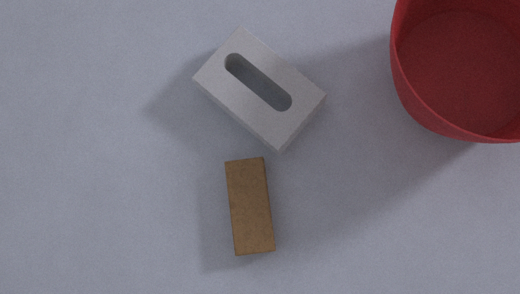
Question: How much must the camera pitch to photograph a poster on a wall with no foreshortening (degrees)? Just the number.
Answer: 79

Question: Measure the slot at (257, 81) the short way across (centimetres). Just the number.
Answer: 1.3

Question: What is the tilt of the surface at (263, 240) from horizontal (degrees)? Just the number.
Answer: 0

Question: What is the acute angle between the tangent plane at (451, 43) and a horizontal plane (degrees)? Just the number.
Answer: 0

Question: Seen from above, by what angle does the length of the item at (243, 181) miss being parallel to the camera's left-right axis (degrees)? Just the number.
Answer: 83

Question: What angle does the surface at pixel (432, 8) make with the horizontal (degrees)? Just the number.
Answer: 74

